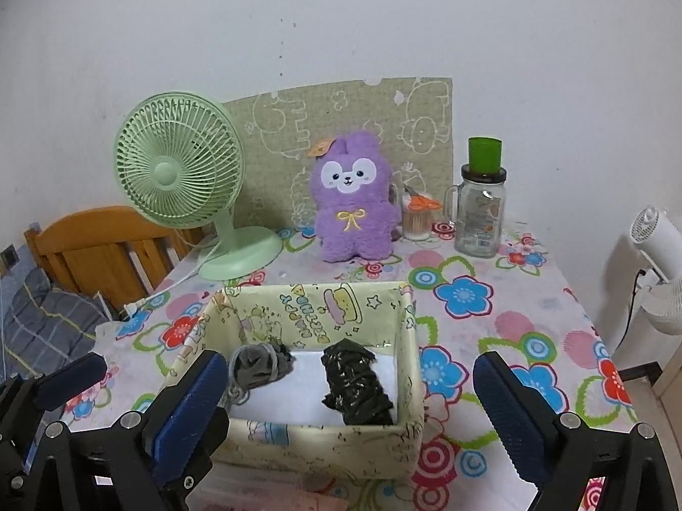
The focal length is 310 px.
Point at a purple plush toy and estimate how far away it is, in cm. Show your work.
Position in the image: (352, 199)
Endpoints: (314, 202), (389, 193)
Span in the image = sqrt((389 - 314)^2 + (202 - 193)^2) = 76 px
True span: about 12.3 cm
Depth = focal length * true span / span in the image = 310 * 12.3 / 76 = 50.2 cm
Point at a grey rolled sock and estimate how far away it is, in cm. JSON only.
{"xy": [261, 366], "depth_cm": 27.8}
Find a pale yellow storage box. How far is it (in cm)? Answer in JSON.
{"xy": [332, 446], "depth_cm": 17.1}
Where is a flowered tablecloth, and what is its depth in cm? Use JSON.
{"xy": [503, 325], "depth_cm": 34.5}
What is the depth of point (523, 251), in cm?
47.3
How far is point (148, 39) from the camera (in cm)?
42.3
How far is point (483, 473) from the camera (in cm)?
20.2
